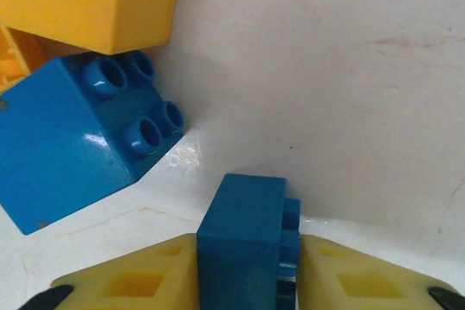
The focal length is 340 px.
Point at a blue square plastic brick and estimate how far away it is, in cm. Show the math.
Position in the image: (72, 135)
Opposite edges: (33, 73), (114, 191)
Size in pixels = √((114 - 33)² + (191 - 73)²) = 143 px
Real size ≈ 3.1 cm
Distance from the camera = focal length × real size / size in pixels = 340 × 3.1 / 143 = 7.4 cm
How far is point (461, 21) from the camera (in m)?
0.083
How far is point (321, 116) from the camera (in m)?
0.096
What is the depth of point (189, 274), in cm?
7.2
